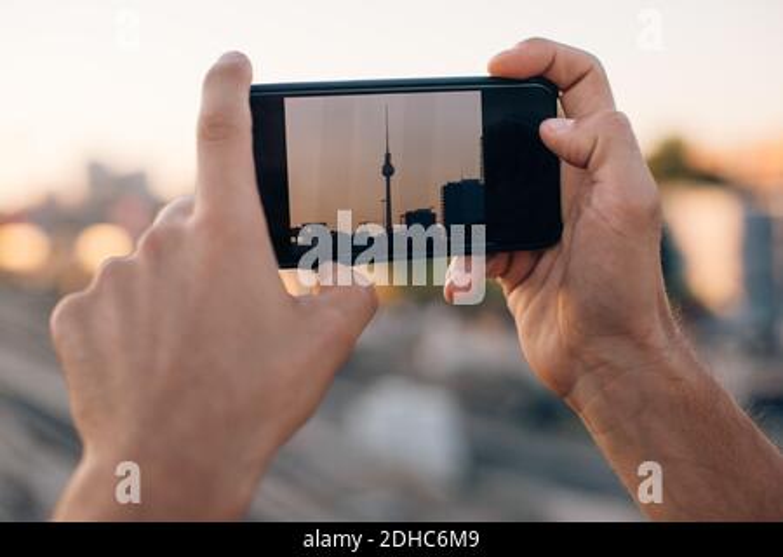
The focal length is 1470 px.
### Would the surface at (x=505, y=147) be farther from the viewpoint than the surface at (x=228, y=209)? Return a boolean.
True

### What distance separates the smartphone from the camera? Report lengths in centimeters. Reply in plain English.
About 67.8 centimeters.

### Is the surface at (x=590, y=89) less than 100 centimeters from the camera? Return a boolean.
True

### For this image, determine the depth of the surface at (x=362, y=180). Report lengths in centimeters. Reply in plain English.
About 67.2 centimeters.

